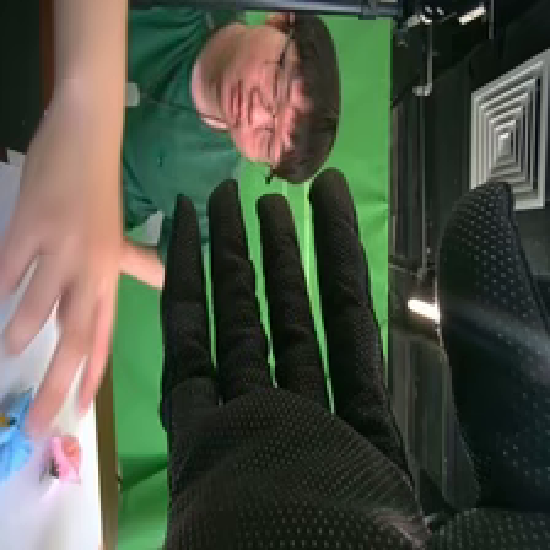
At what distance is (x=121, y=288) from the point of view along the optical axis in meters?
1.32

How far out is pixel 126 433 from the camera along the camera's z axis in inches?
52.58

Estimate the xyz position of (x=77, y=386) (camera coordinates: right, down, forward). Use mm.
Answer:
(-247, 79, 339)

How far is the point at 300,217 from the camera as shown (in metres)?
1.44

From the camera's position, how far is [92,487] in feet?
1.21

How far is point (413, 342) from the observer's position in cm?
273.9

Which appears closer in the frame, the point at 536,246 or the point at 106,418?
the point at 106,418

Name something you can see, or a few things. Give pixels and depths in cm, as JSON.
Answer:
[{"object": "pink flower", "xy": [65, 457], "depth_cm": 28.0}, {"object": "blue flower", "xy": [15, 433], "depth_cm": 23.2}]

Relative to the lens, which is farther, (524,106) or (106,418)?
(524,106)

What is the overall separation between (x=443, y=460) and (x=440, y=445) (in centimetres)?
7.5

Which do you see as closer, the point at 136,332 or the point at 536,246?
the point at 136,332

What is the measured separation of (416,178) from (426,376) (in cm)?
108.7

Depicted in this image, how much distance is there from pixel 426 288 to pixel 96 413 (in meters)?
2.83

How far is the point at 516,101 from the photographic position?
5.354 ft

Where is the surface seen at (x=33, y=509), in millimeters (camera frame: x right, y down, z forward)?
(-238, 129, 268)

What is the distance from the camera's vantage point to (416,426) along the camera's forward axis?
2.80 meters

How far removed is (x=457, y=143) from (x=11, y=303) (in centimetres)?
264.2

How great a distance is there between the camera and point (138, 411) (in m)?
1.34
